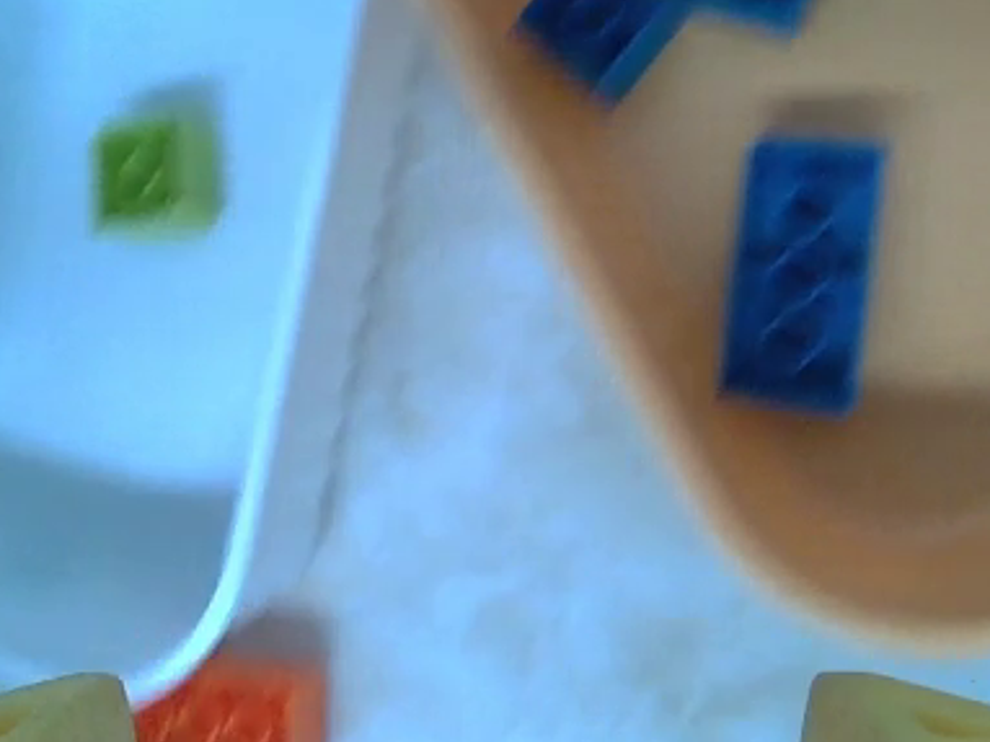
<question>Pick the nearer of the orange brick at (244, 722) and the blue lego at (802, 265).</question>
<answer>blue lego</answer>
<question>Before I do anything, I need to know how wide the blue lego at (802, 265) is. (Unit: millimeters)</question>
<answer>31</answer>
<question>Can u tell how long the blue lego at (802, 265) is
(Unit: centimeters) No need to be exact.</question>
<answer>6</answer>
